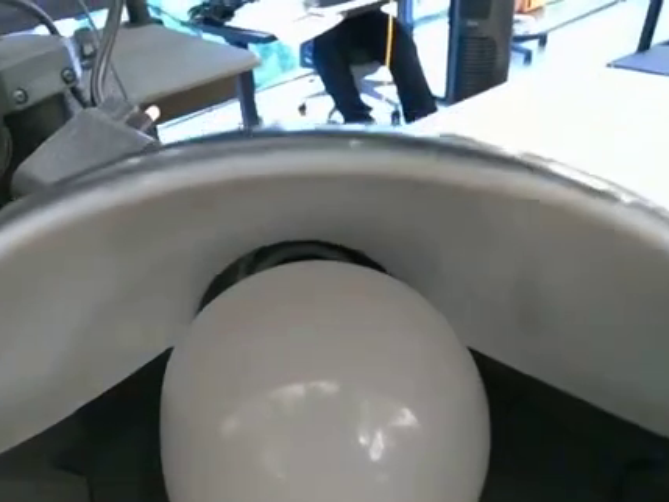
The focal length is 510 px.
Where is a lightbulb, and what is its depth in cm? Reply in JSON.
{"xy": [326, 404], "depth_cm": 7.1}
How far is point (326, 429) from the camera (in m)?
0.07
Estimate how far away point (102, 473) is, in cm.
6.2
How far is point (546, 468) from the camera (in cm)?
7.0
